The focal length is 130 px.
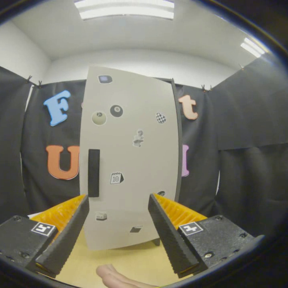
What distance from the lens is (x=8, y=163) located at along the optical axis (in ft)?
1.921

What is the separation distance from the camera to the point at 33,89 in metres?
0.856

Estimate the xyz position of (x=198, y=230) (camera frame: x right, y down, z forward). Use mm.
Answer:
(44, 68, 68)

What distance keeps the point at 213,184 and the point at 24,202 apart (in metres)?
1.760

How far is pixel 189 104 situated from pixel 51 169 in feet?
4.640

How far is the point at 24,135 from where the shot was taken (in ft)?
2.538

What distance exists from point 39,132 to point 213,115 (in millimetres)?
1672

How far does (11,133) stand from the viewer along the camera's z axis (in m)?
0.638

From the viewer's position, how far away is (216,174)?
1134 millimetres

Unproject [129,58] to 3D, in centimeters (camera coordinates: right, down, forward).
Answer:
(-12.1, -140.0, 149.2)

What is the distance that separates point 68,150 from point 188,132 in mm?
1030

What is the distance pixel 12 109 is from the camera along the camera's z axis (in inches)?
24.71

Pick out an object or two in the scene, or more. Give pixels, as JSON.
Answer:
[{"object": "grey shoe cabinet", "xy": [132, 160]}]

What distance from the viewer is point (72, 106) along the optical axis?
0.935 metres

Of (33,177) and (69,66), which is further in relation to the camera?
(69,66)

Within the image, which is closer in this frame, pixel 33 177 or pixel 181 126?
pixel 33 177

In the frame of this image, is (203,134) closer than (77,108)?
No

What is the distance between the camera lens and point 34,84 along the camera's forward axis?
0.848 meters
